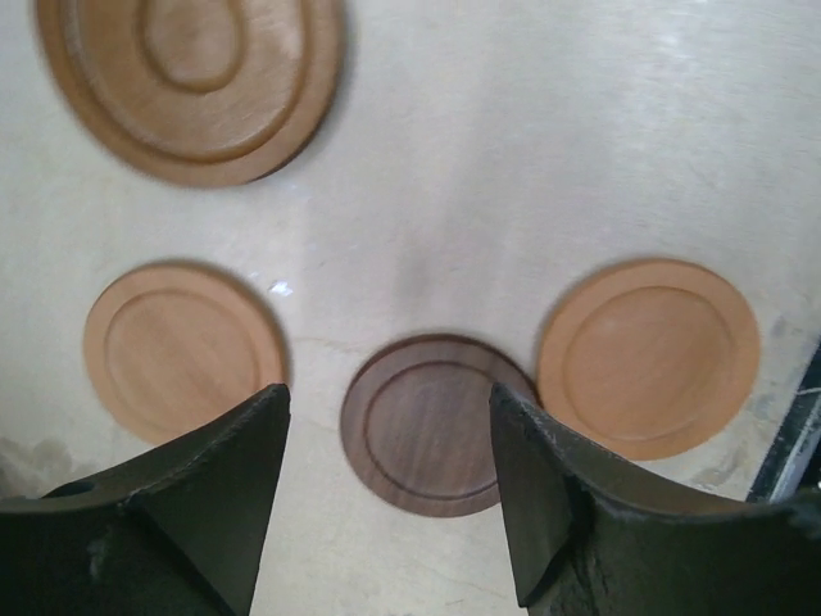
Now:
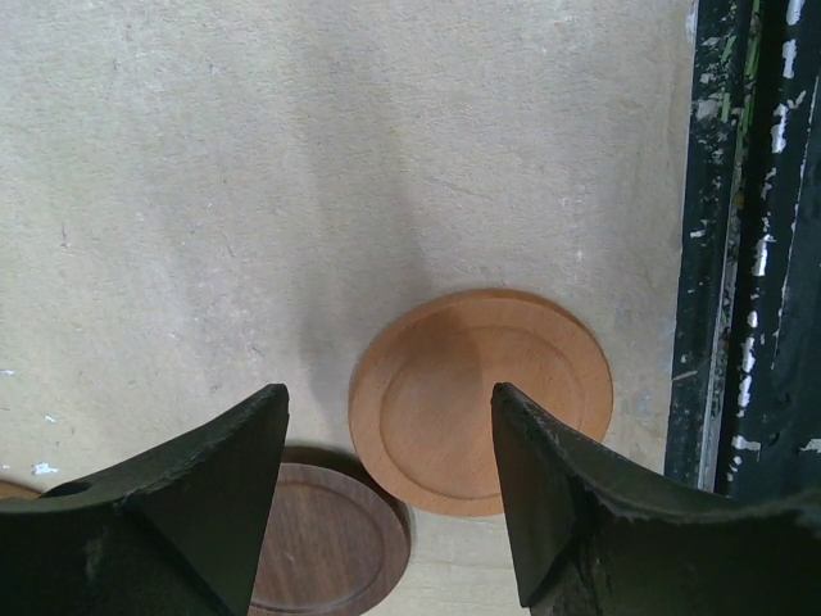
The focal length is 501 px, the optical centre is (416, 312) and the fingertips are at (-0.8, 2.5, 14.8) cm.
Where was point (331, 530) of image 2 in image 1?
[480, 426]
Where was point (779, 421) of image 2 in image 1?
out of view
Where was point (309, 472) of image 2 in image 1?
[495, 364]
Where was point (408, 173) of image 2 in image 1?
[676, 156]
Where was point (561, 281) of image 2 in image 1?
[746, 279]
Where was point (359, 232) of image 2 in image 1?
[622, 187]
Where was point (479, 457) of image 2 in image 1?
[628, 402]
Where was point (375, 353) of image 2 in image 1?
[592, 283]
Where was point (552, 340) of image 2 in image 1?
[727, 321]
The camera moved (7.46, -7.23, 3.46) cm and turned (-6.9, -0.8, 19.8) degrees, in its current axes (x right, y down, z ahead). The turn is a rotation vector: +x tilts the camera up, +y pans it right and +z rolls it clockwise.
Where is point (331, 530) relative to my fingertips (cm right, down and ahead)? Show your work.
Match in image 1: (480, 426)
Lens distortion: small
Without the rotation = (480, 426) rotated by (6.9, 0.8, -19.8) degrees = (510, 336)
Disparity in y = 336 - 530 = -194 px
Pixels from centre = 336 - 312 = 24 px
Depth = (focal length * move down - pixels from centre * move ahead) / disparity = (501 * (-7.23) - 24 * 3.46) / (-194) = (-3622.23 - 83.04) / (-194) = -3705.27 / (-194) = 19.1 cm
Right of the camera = (x - centre x) * depth / focal length = (331 - 416) * 19.1 / 501 = -3.2 cm
Down from the camera = (y - centre y) * depth / focal length = (530 - 312) * 19.1 / 501 = 8.3 cm
Offset = (right, down, depth) - fingertips = (-3.2, 8.3, 19.1) - (-0.8, 2.5, 14.8) = (-2.4, 5.8, 4.3) cm
Between the fingers? no
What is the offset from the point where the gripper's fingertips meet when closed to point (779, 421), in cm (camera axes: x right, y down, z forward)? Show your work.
Match in image 1: out of view, so can't triangulate
Depth by eye: about 18.2 cm
Right of the camera: about 13.4 cm
Down from the camera: about 4.0 cm
Offset = (right, down, depth) - fingertips = (13.4, 4.0, 18.2) - (-0.8, 2.5, 14.8) = (14.2, 1.5, 3.4) cm
Between the fingers? no
